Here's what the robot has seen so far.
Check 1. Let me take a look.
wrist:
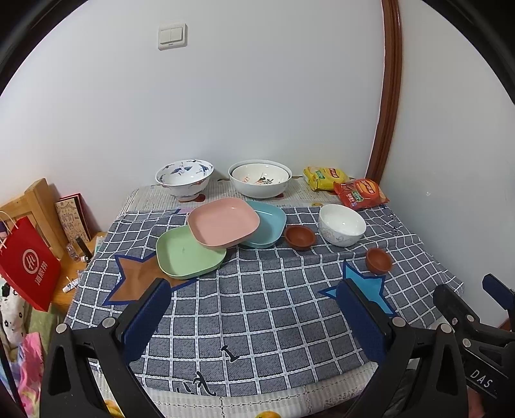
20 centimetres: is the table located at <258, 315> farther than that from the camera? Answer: yes
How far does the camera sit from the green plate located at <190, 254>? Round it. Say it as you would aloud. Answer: forty-one centimetres
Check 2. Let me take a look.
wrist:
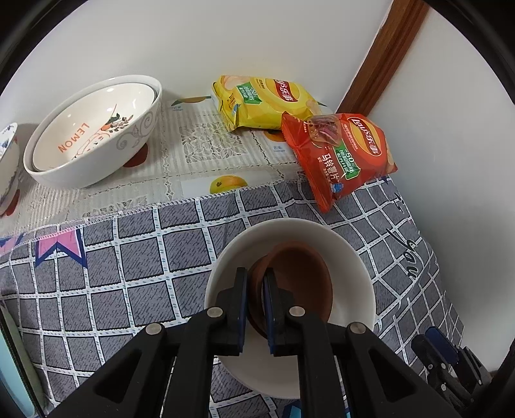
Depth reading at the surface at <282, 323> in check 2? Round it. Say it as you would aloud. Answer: seven centimetres
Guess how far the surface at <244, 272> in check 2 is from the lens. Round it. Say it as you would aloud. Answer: eleven centimetres
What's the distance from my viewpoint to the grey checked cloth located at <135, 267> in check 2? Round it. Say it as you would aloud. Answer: fifteen centimetres
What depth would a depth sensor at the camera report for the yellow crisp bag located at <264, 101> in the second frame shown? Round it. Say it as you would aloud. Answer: twenty-three centimetres
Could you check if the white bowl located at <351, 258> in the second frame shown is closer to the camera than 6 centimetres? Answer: no
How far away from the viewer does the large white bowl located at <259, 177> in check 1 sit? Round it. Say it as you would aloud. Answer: sixty-seven centimetres
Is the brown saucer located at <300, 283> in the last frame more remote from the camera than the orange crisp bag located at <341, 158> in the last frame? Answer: no
